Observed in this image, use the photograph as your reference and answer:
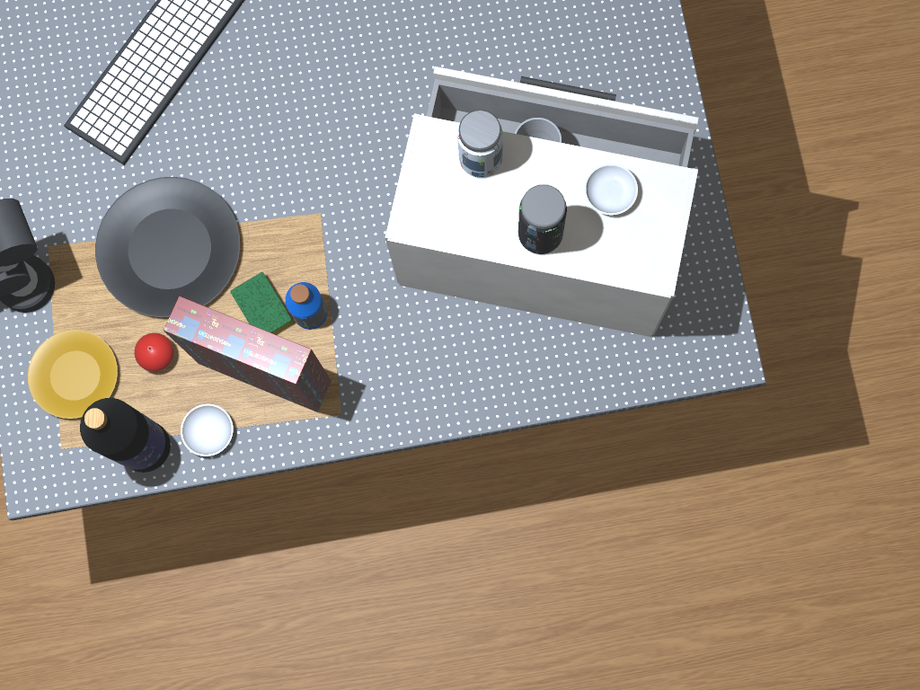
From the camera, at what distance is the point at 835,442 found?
10.017ft

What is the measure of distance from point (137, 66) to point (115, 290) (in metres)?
0.410

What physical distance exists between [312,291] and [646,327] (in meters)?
0.555

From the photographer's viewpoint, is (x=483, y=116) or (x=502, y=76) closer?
(x=483, y=116)

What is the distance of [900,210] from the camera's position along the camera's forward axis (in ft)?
10.342

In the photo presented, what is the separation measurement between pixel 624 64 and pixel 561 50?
11.5cm

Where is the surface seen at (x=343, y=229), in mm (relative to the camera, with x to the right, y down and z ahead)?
(-202, -200, 2514)

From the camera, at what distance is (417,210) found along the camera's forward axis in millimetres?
2223

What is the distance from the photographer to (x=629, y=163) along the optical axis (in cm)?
222.9

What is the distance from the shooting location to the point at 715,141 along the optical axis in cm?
319.5

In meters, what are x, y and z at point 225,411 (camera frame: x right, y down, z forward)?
(-0.397, 0.112, 2.453)

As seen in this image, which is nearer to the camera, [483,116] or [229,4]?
[483,116]

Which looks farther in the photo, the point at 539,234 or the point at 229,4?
the point at 229,4

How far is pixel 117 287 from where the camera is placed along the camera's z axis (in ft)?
8.156

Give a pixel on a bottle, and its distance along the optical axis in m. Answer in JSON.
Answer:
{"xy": [124, 435], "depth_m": 2.195}

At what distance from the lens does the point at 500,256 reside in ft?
7.232

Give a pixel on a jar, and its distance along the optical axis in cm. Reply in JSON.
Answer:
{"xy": [480, 143], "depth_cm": 210.8}

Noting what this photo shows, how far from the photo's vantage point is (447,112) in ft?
7.859

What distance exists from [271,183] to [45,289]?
42.7 cm
